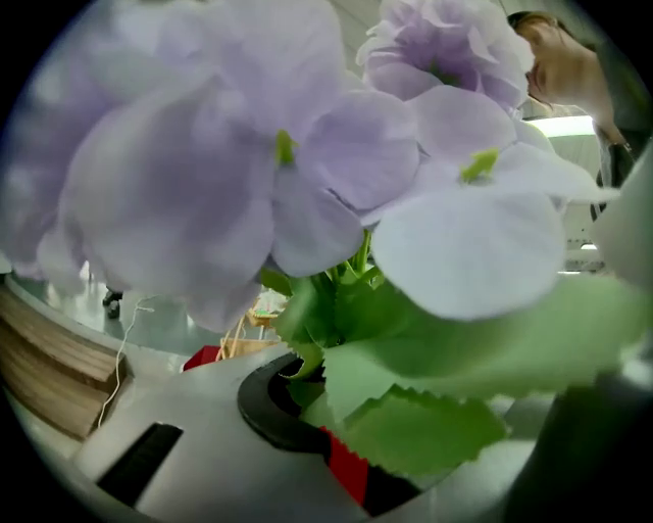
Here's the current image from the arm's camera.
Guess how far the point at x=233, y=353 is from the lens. 36.2 centimeters
